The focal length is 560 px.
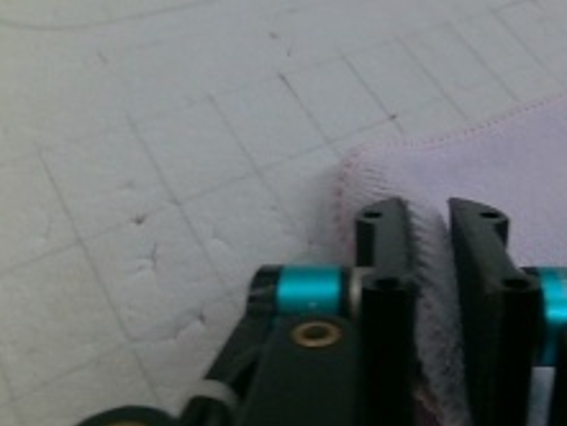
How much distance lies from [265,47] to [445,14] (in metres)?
0.061

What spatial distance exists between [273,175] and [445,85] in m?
0.060

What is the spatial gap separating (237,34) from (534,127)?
86 mm

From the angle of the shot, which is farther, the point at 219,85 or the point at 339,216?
the point at 219,85

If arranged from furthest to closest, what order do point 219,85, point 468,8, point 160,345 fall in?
1. point 468,8
2. point 219,85
3. point 160,345

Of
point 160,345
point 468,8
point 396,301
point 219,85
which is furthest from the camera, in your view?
point 468,8

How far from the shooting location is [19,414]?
0.100 meters

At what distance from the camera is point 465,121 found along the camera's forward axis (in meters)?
0.146

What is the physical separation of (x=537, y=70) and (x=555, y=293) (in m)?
0.110

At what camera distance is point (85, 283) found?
11.4cm

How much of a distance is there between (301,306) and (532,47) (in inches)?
5.22

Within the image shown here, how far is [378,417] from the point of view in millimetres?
81

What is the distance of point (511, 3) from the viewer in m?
0.179

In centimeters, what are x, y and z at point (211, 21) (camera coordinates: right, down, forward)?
(-1.9, -5.2, 15.6)

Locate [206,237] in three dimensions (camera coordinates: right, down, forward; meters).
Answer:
(-0.016, 0.005, 0.121)

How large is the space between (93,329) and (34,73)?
0.216 ft

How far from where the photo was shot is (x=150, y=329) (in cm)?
11.0

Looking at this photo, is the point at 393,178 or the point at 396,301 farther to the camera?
the point at 393,178

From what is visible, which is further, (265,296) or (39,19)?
(39,19)

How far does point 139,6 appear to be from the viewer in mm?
156

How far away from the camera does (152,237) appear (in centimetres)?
12.0

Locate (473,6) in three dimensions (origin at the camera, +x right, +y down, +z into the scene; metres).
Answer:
(0.062, -0.067, 0.175)

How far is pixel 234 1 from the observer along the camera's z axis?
0.529 feet
